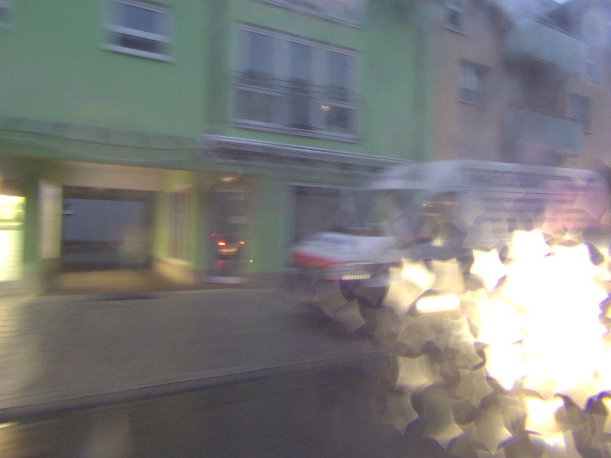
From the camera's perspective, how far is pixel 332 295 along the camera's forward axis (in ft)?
20.5

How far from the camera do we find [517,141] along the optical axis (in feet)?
46.3

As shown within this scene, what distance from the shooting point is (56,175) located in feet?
44.8

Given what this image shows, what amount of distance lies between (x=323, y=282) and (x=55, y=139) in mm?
5669

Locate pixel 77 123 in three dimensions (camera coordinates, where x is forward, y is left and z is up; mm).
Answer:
(8740, 4123, 1840)

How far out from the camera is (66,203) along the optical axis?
87.2 feet

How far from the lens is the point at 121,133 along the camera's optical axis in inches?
358

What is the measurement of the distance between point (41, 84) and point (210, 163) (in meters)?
3.15

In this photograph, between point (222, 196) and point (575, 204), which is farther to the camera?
point (222, 196)

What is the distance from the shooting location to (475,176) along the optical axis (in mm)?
7100

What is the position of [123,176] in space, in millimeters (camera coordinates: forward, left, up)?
(14407, 5433, 1506)

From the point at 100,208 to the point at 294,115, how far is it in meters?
20.6

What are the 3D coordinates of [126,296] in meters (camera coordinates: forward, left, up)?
(8.62, 3.19, -1.16)

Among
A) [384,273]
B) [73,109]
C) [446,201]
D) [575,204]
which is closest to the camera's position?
[384,273]

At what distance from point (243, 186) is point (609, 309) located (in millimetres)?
7842

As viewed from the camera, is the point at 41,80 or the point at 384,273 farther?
the point at 41,80

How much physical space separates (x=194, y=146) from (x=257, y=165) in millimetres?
1334

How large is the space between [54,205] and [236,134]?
646 cm

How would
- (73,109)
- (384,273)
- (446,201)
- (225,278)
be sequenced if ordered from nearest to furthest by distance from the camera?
(384,273), (446,201), (73,109), (225,278)

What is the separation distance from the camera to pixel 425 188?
6691mm

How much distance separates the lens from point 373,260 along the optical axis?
6282 mm

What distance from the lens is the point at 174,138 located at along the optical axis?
9.52m
